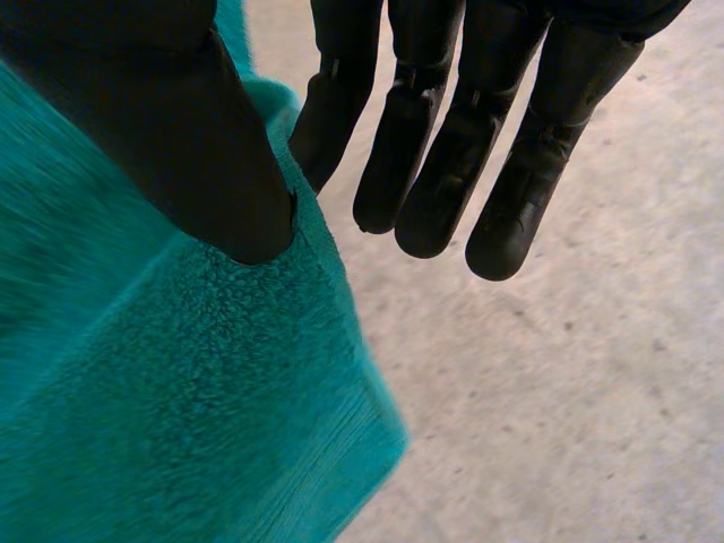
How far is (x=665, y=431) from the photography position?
0.527 meters

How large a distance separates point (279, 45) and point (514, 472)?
0.723m

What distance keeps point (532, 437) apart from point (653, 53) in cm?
58.5

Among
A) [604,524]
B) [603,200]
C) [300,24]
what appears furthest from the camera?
[300,24]

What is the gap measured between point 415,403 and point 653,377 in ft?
0.963

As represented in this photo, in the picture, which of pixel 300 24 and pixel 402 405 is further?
pixel 300 24

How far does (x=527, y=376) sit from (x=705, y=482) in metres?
0.222

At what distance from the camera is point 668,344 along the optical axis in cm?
55.2

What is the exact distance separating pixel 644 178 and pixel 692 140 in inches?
3.57

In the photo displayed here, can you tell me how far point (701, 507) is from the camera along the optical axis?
0.503 m

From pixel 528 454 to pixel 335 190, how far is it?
1.423 feet

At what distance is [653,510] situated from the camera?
1.663 feet

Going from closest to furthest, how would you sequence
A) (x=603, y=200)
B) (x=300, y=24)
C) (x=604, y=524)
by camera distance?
(x=604, y=524) → (x=603, y=200) → (x=300, y=24)

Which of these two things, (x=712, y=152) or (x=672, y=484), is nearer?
(x=672, y=484)

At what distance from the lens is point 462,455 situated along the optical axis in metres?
0.545

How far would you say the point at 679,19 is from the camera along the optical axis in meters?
0.668

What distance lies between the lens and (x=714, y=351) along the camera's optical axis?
1.785 feet

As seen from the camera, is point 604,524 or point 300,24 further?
point 300,24

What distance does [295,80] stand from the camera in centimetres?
71.6

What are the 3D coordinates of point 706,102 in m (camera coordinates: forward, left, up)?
(0.629, -0.496, 0.236)

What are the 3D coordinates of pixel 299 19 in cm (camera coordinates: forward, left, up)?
(74.8, 10.0, 41.9)

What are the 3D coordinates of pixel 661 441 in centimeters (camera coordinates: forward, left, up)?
(52.4, -36.0, -20.7)

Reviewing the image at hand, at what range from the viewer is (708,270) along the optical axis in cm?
56.9
